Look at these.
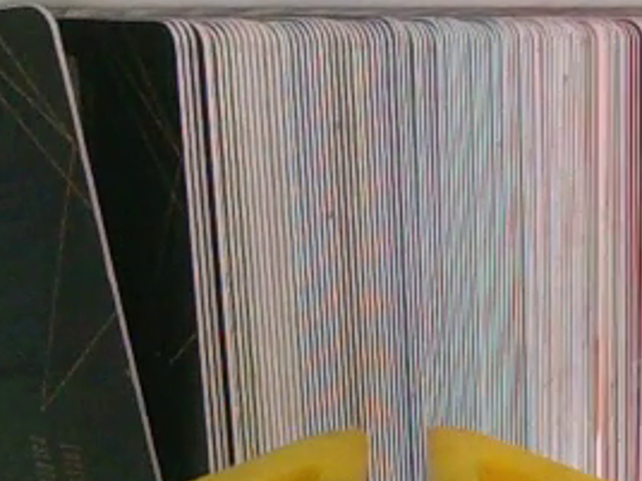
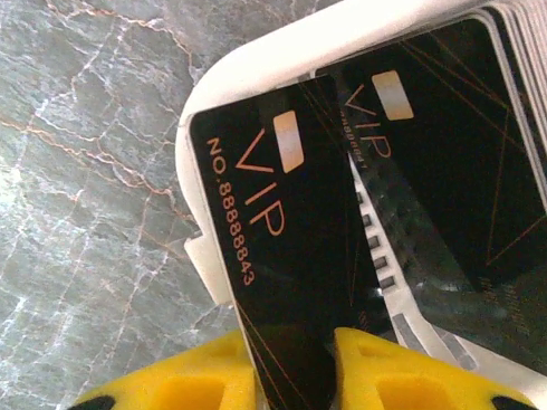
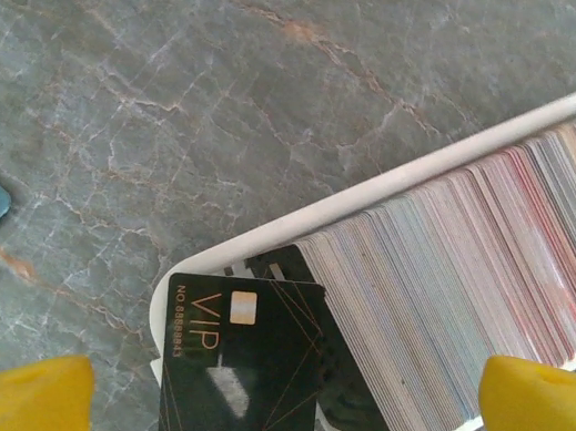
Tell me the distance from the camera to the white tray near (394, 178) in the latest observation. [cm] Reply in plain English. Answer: In camera coordinates, the white tray near (394, 178) in the latest observation has a depth of 17.1 cm.
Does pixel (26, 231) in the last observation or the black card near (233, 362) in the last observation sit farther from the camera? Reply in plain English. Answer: Of pixel (26, 231) in the last observation and the black card near (233, 362) in the last observation, the one with the larger depth is pixel (26, 231) in the last observation.
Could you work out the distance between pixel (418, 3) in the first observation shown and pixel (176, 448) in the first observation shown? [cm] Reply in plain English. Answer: From pixel (418, 3) in the first observation shown to pixel (176, 448) in the first observation shown it is 7.0 cm.
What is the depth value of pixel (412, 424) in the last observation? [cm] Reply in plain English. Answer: From where the picture was taken, pixel (412, 424) in the last observation is about 15.0 cm away.
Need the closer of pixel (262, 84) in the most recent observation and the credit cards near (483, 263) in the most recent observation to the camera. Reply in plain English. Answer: Of pixel (262, 84) in the most recent observation and the credit cards near (483, 263) in the most recent observation, the shallower in depth is the credit cards near (483, 263) in the most recent observation.
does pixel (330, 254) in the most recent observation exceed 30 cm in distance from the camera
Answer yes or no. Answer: no
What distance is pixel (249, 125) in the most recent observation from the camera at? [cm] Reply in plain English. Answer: Seen from the camera, pixel (249, 125) in the most recent observation lies at a depth of 20.6 cm.
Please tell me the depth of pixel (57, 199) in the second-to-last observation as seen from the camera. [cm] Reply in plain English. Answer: Pixel (57, 199) in the second-to-last observation has a depth from the camera of 11.9 cm.
